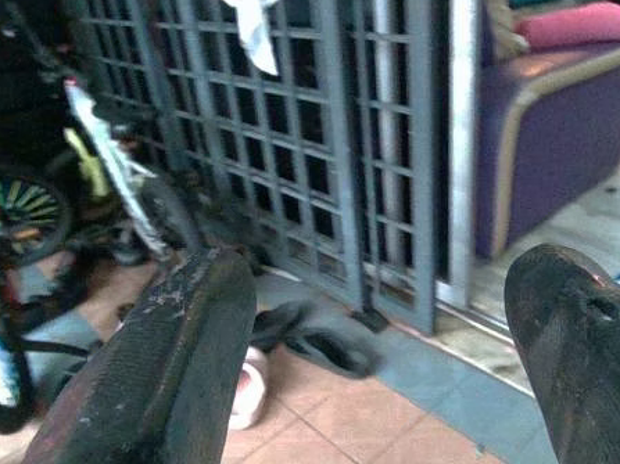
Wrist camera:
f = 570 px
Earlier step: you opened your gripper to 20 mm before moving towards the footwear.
Operator: Which is farther from the spot the photo was taken from, the surface at (358, 273) or the surface at (358, 406)?
Robot: The surface at (358, 273).
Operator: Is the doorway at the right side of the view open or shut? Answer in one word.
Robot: Open
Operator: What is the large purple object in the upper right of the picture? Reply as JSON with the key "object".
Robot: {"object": "sofa"}
Operator: Tell me the depth offset from the surface at (325, 54) to the surface at (149, 213). Use cm.
Robot: 36 centimetres.
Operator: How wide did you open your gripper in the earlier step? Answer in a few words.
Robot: 20 mm
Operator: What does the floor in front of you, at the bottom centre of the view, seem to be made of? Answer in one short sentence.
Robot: It seems to be made of ceramic tiles.
Operator: Which has more distance from the camera: the surface at (307, 213) or the surface at (451, 92)?
Robot: The surface at (307, 213).
Operator: Measure how far the metal gate near (314, 76) and the surface at (149, 213) are from each other. Use cm.
Robot: 57 centimetres.
